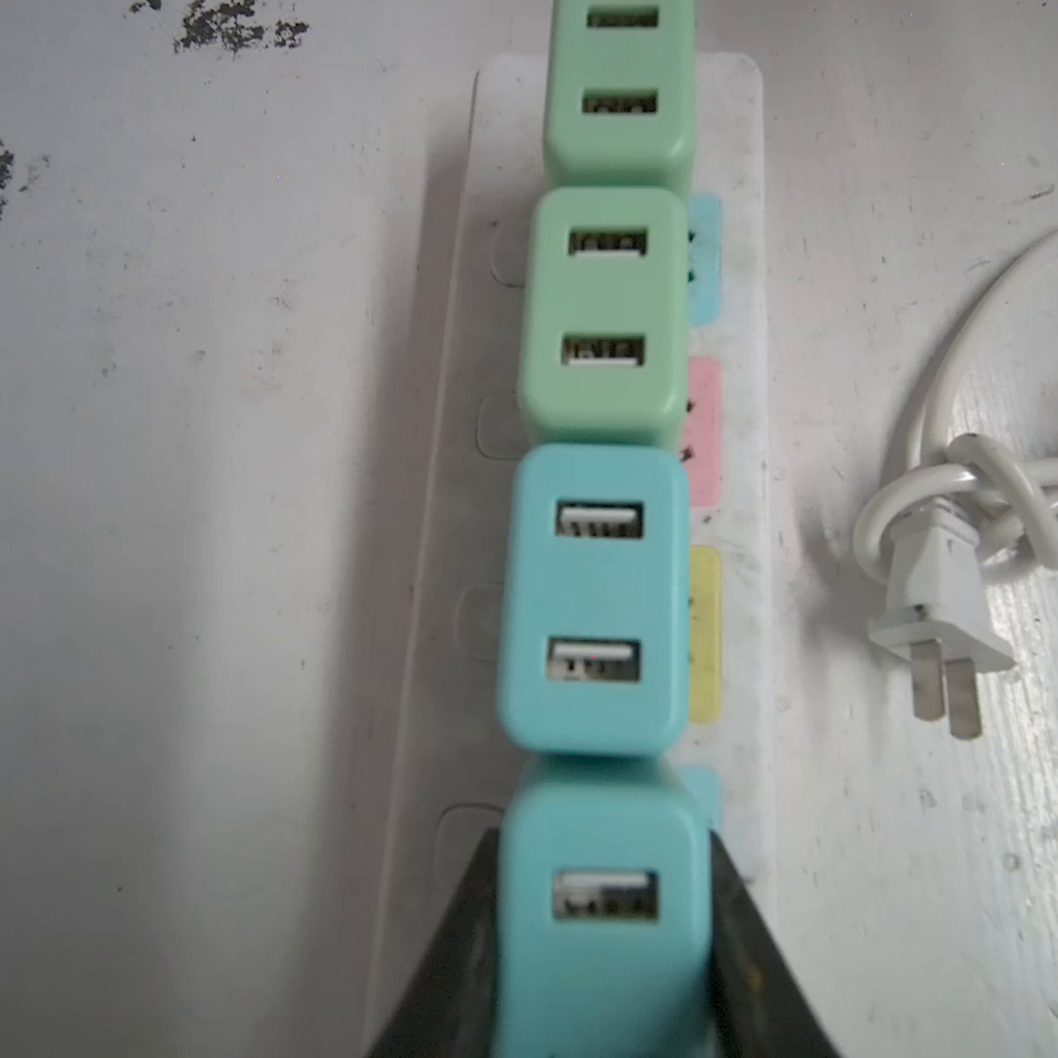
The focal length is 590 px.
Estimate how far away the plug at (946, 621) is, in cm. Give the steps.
True span ~ 2.5 cm
Edges: (875, 643), (988, 609)
Span in the image = sqrt((988 - 875)**2 + (643 - 609)**2) = 118 px
Distance = focal length * true span / span in the image = 590 * 2.5 / 118 = 12.5 cm
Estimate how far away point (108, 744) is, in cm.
15.4
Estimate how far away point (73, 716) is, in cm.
15.6
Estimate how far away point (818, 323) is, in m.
0.172
